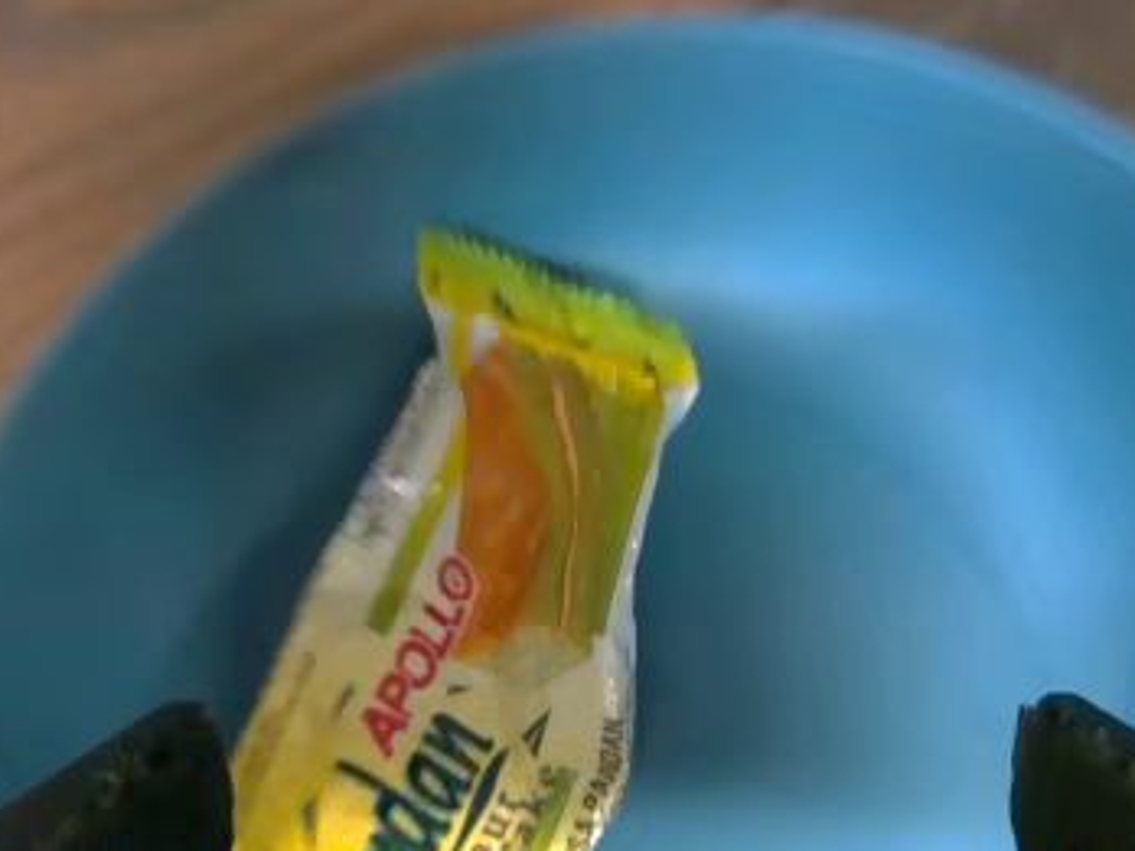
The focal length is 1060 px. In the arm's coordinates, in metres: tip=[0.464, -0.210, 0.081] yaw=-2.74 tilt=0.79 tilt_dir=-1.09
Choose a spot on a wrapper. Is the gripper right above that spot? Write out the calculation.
Wrapper: at (490, 643)
Spot straight below the gripper: (639, 748)
Offset right in the image ~ -0.022 m
Offset up in the image ~ 0.015 m
Image right, in the arm's axes = (cos(yaw), sin(yaw)) = (cos(-2.74), sin(-2.74)) = (-0.920, -0.391)
Image up, in the arm's axes = (-sin(yaw), cos(yaw)) = (0.391, -0.920)
Move = offset right * image right + offset up * image up = -0.022 * (-0.920, -0.391) + 0.015 * (0.391, -0.920) = (0.026, -0.005) m
Goal = tip + move = (0.464, -0.210) + (0.026, -0.005) = (0.490, -0.215) m
Distance to move = sqrt(0.026**2 + (-0.005)**2) = 0.026 m
Lined up (within 0.02 m)? 0.026 >= 0.02, so no
